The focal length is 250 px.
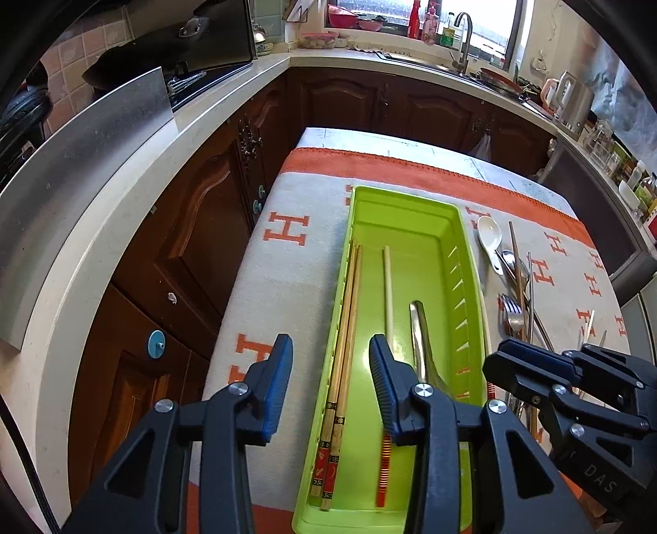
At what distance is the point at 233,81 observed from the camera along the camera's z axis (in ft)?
1.210

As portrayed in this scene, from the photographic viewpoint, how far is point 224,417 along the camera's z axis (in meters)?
0.063

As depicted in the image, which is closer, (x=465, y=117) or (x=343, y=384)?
(x=343, y=384)

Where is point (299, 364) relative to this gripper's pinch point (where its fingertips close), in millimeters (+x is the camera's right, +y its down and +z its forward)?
(-22, 35, 64)

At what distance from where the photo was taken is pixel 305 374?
191mm

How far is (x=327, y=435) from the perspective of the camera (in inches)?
6.22

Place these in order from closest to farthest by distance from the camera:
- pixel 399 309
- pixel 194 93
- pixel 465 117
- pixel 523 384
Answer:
pixel 523 384 → pixel 399 309 → pixel 194 93 → pixel 465 117

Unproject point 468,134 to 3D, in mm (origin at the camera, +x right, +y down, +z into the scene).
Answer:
(538, -548, 736)

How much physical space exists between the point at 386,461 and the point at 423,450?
0.450 ft

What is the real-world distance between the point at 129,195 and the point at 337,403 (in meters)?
0.252

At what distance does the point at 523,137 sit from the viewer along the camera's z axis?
667 mm

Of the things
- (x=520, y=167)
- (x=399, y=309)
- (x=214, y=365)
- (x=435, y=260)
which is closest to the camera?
(x=214, y=365)

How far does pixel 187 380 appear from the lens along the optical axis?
1.080 feet

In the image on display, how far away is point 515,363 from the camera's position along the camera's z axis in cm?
10.1

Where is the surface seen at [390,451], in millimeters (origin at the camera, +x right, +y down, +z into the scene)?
(49, 133, 156)

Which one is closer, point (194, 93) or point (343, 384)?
point (343, 384)

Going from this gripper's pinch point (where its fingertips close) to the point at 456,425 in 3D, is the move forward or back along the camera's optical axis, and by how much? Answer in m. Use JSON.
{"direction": "back", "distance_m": 0.072}

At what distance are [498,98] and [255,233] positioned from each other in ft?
3.171

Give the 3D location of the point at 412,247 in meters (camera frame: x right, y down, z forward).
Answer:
(0.094, -0.033, 0.263)

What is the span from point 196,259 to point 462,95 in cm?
94.3

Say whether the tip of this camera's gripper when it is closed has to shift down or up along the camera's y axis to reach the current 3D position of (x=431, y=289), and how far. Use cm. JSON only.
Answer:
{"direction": "up", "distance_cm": 2.4}

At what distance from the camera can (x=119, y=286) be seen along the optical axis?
0.623 ft

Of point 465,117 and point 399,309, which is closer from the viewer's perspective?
point 399,309

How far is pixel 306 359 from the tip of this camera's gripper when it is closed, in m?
0.076

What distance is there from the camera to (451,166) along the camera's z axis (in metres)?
0.384

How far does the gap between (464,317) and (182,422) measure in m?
0.210

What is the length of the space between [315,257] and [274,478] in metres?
0.206
